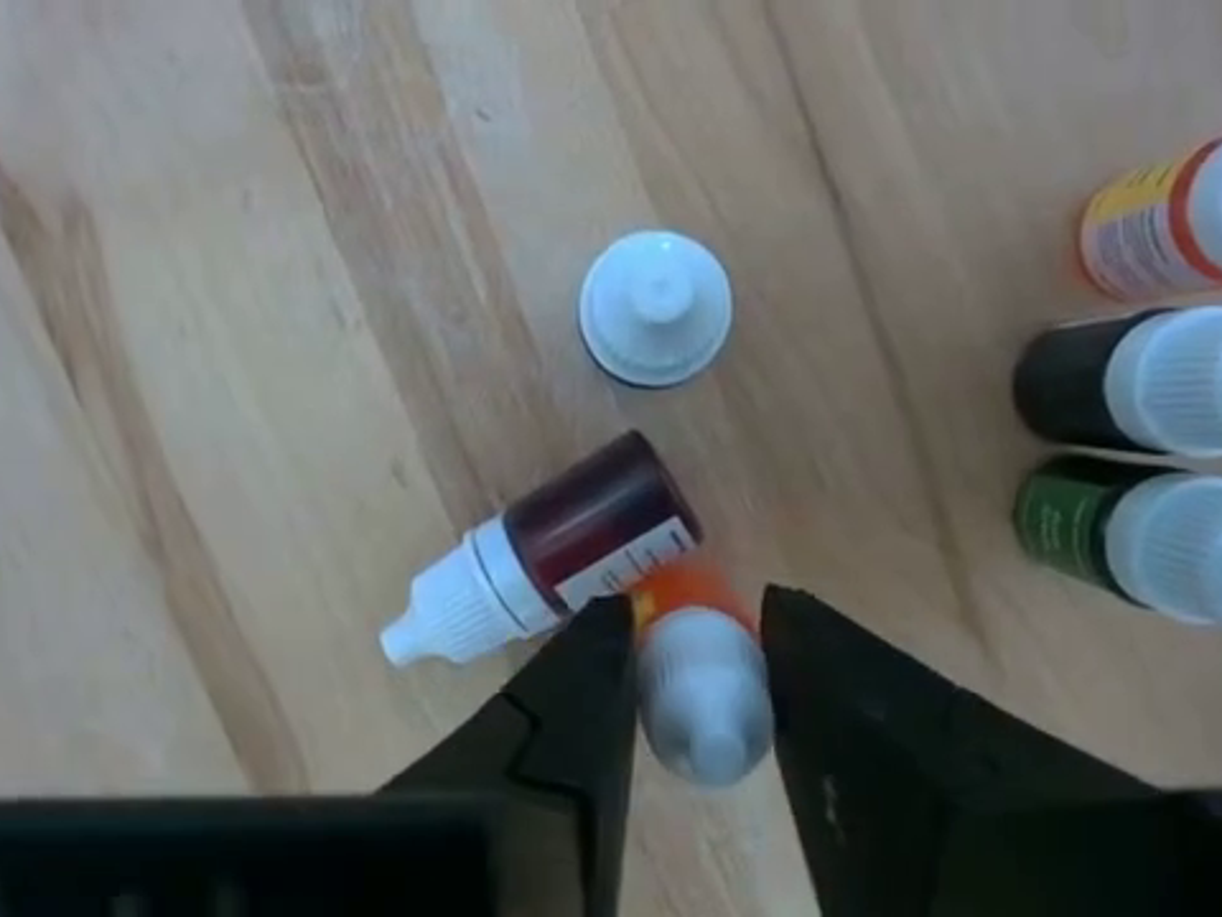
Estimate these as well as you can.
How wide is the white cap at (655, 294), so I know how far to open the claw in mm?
I'd say 17 mm.
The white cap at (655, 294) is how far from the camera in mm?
The depth is 85 mm.
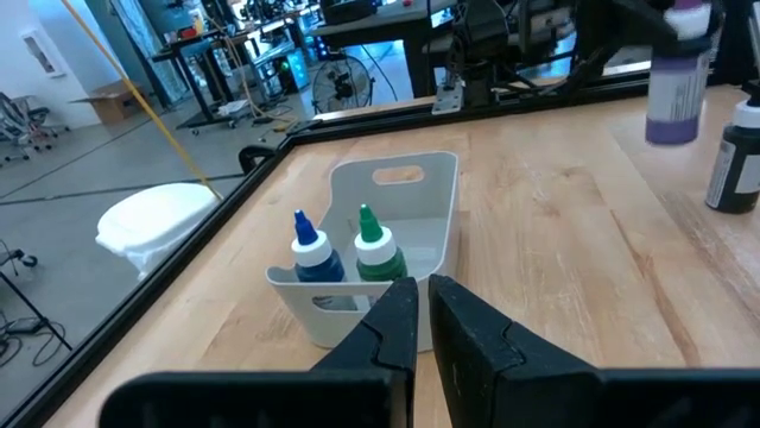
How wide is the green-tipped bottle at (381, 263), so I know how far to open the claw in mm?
I'd say 27 mm.
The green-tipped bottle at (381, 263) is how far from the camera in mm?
The depth is 264 mm.
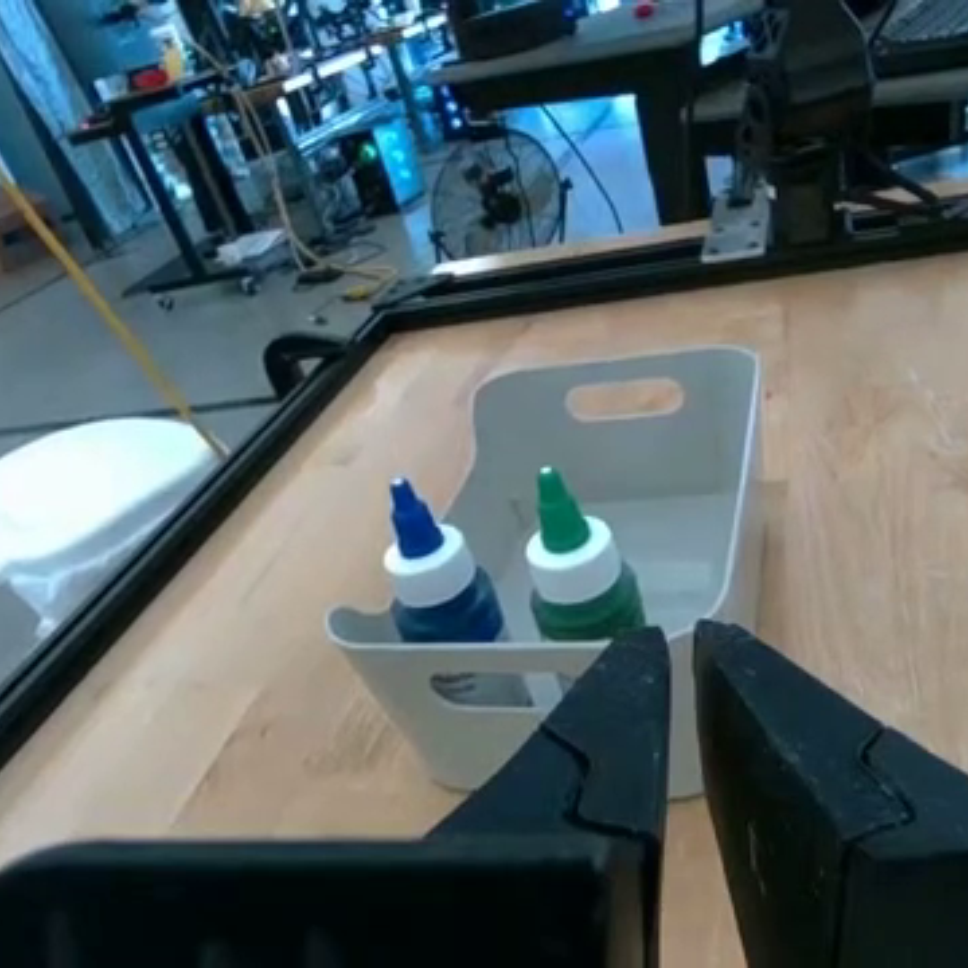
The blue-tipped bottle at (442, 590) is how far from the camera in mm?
The depth is 279 mm.
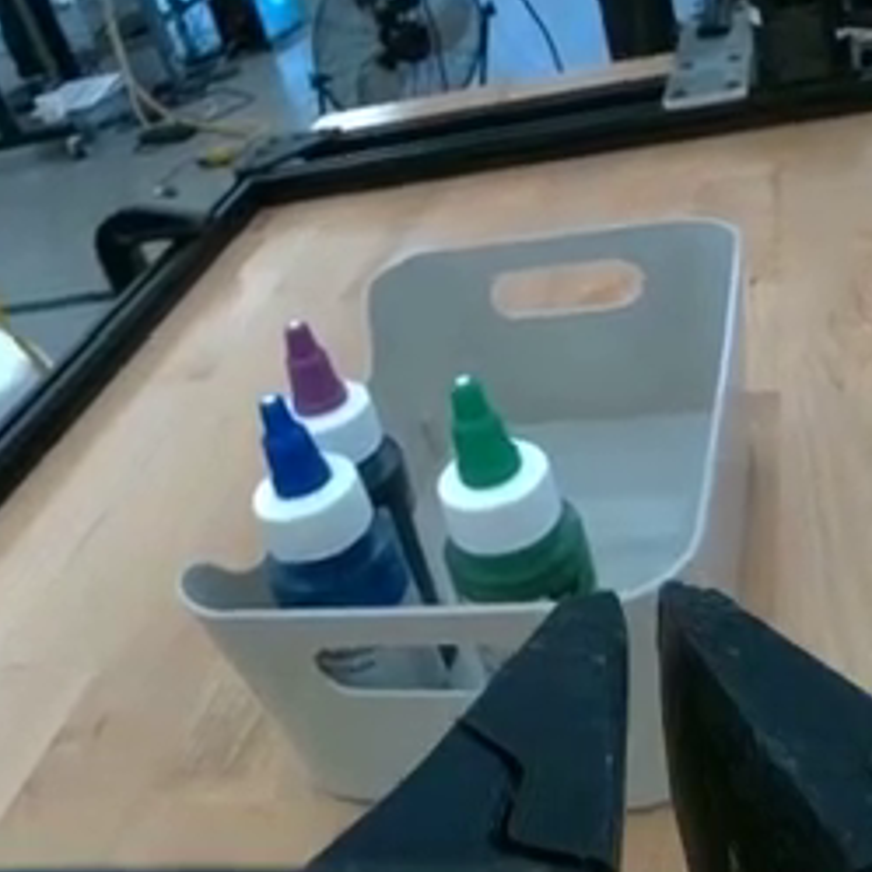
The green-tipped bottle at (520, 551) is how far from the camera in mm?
The depth is 264 mm.
